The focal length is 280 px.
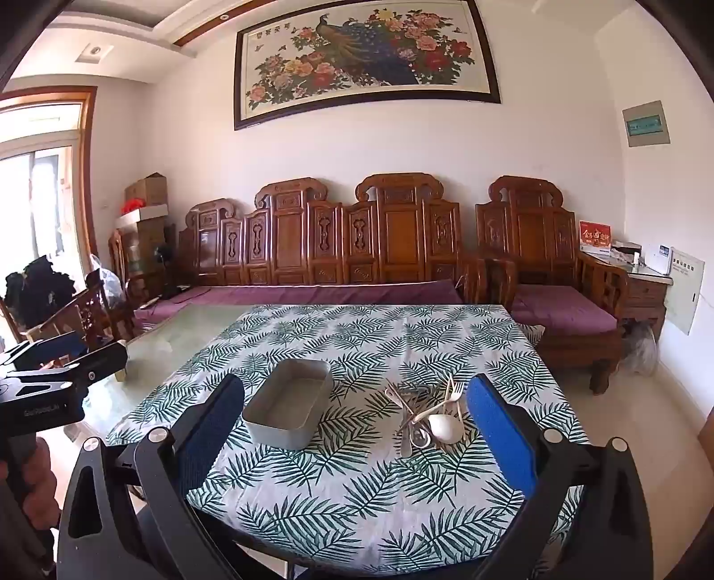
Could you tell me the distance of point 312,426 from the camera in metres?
0.436

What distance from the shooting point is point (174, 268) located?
1.893m

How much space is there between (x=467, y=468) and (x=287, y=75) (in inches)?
85.84

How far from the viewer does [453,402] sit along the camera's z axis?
49.3 centimetres

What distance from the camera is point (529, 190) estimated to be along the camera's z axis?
4.345ft

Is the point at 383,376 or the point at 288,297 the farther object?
the point at 288,297

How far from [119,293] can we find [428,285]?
214.5 cm

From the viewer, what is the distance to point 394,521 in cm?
27.6

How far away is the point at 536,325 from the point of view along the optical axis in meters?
0.909

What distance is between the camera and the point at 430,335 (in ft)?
2.494

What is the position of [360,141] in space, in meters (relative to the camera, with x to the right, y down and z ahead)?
(0.033, -0.984, 1.493)

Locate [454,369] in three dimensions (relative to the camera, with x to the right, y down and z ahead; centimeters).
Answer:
(22.8, 15.8, 59.4)

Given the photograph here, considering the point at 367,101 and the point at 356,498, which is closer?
the point at 356,498

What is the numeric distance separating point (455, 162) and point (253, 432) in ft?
5.412

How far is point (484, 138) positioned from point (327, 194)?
105.7cm

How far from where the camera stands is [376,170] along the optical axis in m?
1.539

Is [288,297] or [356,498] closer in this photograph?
[356,498]

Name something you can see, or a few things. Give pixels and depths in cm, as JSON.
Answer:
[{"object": "white spoon", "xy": [447, 429], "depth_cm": 40.4}]
